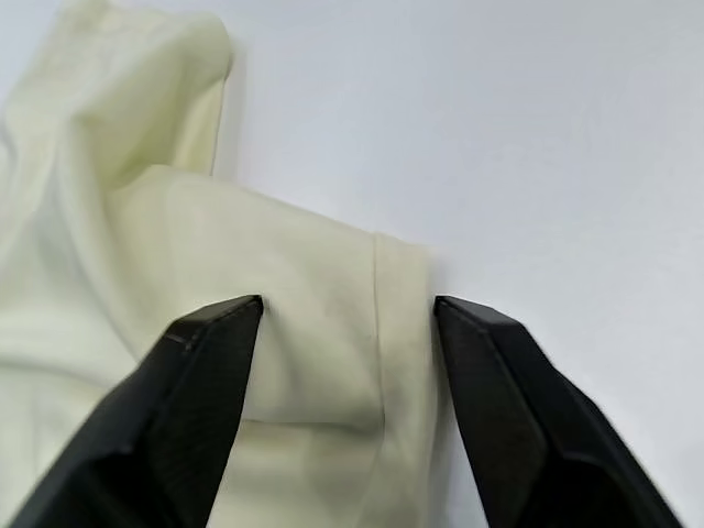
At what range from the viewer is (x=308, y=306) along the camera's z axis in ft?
0.330

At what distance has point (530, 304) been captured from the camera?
0.090 metres

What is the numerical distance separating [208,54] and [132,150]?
5.7 cm

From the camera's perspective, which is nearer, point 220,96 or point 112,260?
point 112,260

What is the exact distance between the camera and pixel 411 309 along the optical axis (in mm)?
94

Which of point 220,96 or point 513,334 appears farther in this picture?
point 220,96

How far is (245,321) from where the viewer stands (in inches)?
3.36

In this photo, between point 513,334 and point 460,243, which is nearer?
point 513,334

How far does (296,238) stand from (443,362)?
5.9cm

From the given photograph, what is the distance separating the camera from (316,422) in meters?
0.096

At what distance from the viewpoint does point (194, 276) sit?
0.364 feet

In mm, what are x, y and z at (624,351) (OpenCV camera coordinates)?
(66, 17, 81)

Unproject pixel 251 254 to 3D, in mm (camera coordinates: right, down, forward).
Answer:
(-34, -9, 112)

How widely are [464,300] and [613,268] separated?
0.125 feet

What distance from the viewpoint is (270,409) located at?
9.9 cm

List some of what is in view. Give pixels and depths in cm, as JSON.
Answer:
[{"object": "shirt", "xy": [320, 364], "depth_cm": 9.4}]

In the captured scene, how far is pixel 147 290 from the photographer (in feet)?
0.365
